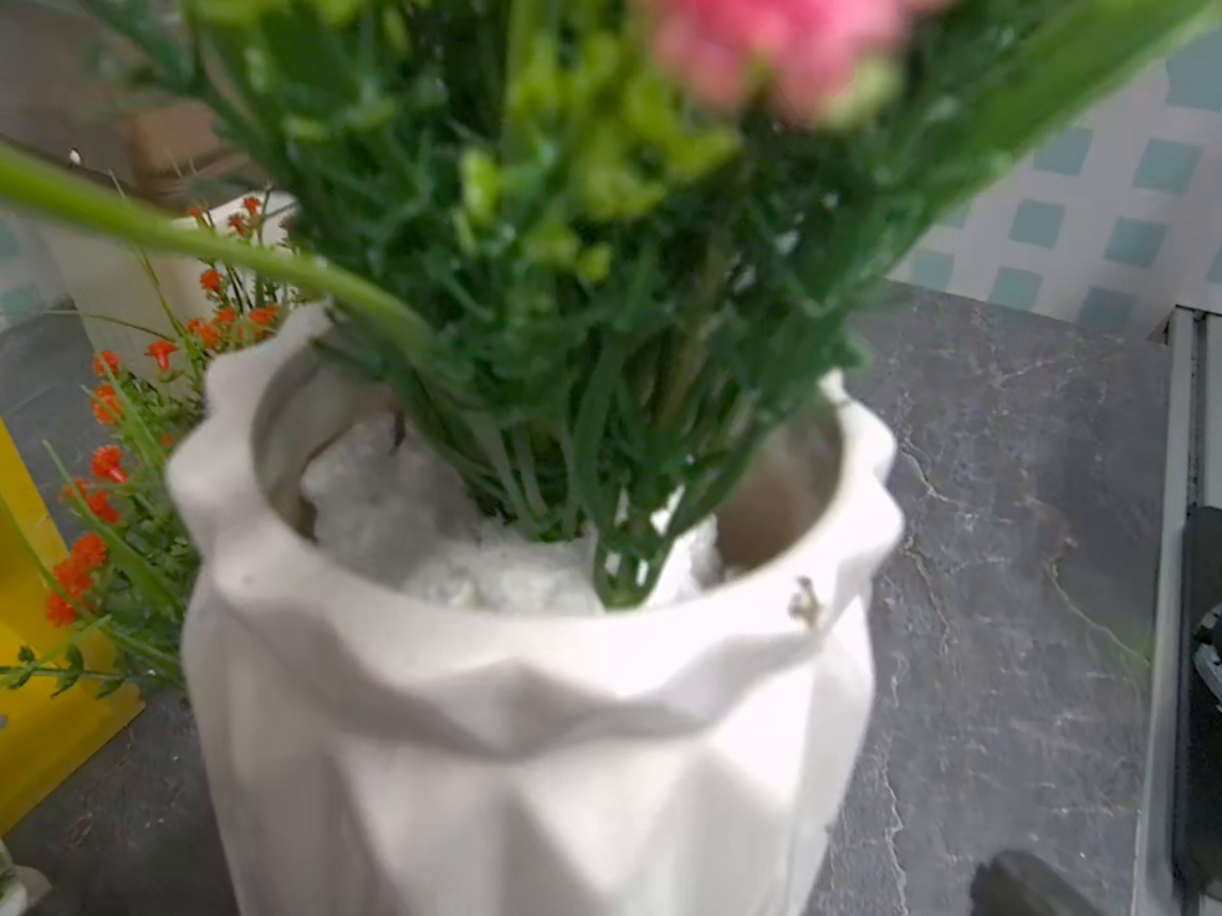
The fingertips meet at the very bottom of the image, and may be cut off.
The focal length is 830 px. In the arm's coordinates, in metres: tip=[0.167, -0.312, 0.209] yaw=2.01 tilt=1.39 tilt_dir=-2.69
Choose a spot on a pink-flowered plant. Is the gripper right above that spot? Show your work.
Pink-flowered plant: at (530, 820)
Spot straight below the gripper: (548, 915)
Gap right in the picture ≈ -0.001 m
Gap up in the picture ≈ -0.006 m (measured in the arm's xy plane; from this camera angle, the point appears above the landing spot)
Picture right, in the arm's axes = (cos(yaw), sin(yaw)) = (cos(2.01), sin(2.01)) = (-0.425, 0.905)
Picture up, in the arm's axes = (-sin(yaw), cos(yaw)) = (-0.905, -0.425)
Move = gap right × picture right + gap up × picture up = -0.001 × (-0.425, 0.905) + (-0.006) × (-0.905, -0.425) = (0.006, 0.002) m
New position = tip + move = (0.167, -0.312) + (0.006, 0.002) = (0.173, -0.310) m
Distance to move = √(0.006² + 0.002²) = 0.006 m
Lined up (within 0.02 m)? 0.006 < 0.02, so yes
